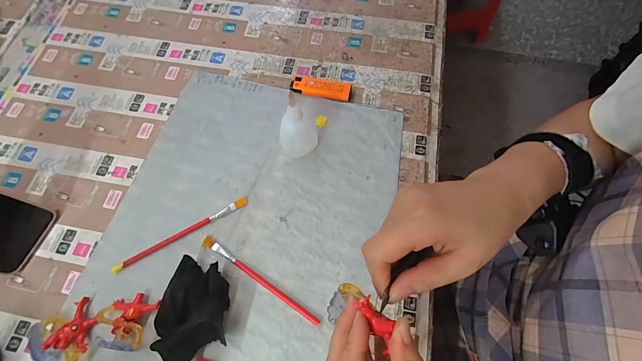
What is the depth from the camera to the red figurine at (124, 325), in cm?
29.2
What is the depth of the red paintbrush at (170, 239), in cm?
33.5
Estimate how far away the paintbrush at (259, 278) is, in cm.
31.5
